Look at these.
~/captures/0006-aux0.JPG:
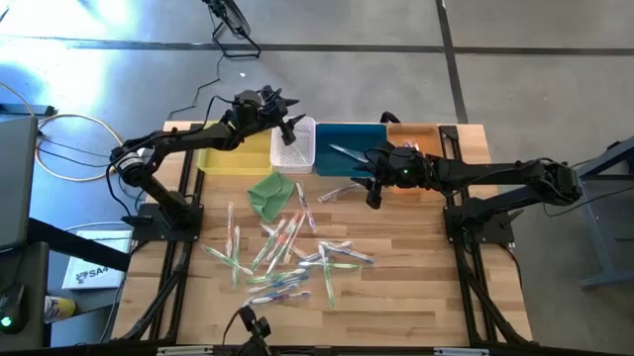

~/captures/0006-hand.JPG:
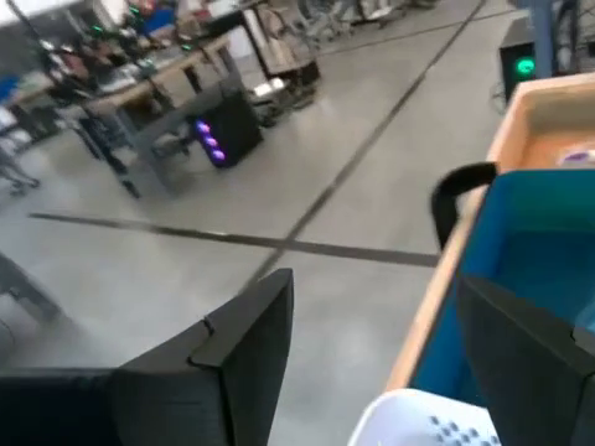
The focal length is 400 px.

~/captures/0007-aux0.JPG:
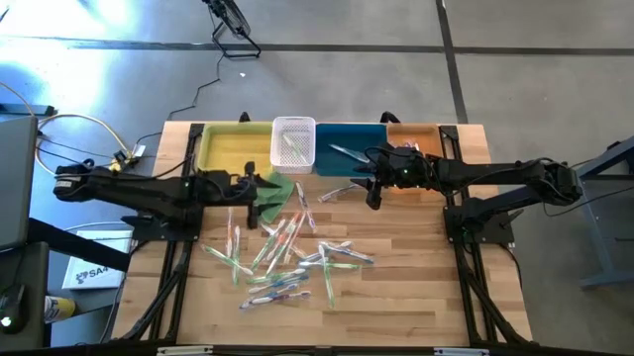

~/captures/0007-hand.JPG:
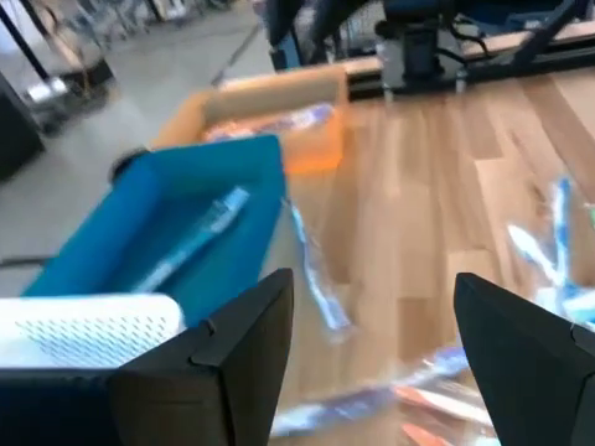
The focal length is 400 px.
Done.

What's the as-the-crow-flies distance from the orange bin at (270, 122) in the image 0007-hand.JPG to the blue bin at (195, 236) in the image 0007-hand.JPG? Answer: 0.25 meters
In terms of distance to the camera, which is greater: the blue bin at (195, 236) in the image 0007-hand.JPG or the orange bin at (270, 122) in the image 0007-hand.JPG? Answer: The orange bin
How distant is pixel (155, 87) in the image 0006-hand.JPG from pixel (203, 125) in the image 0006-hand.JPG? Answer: 0.46 meters
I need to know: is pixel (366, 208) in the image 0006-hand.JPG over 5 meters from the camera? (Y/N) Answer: N
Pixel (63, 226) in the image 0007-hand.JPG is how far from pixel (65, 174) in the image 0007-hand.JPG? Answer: 0.70 meters
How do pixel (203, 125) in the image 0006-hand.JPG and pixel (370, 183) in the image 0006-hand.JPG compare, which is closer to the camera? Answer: Pixel (370, 183) in the image 0006-hand.JPG
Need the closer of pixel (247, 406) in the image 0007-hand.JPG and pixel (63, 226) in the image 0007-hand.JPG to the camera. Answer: Pixel (247, 406) in the image 0007-hand.JPG
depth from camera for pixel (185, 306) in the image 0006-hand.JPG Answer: 2.08 meters
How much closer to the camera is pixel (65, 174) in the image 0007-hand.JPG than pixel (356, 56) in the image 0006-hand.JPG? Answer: 1.86 meters
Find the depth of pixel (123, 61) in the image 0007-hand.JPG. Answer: 4.82 meters
